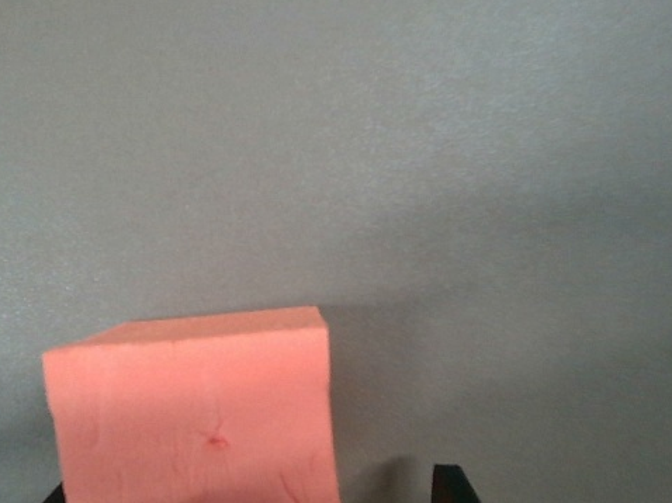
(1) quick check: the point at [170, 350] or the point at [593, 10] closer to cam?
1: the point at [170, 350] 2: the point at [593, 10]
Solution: 1
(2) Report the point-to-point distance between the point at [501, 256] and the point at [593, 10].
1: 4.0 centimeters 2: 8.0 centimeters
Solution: 2
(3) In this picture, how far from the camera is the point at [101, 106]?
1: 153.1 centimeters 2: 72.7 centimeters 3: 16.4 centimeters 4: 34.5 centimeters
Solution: 3
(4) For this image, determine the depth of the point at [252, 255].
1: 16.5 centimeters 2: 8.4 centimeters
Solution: 1
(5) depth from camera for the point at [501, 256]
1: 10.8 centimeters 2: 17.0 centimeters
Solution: 2
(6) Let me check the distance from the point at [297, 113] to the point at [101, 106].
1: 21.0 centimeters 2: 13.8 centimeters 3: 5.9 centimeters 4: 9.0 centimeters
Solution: 3
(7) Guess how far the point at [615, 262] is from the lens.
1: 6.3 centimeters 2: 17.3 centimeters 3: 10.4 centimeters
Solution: 2
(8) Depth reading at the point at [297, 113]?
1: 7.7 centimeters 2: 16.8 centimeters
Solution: 2
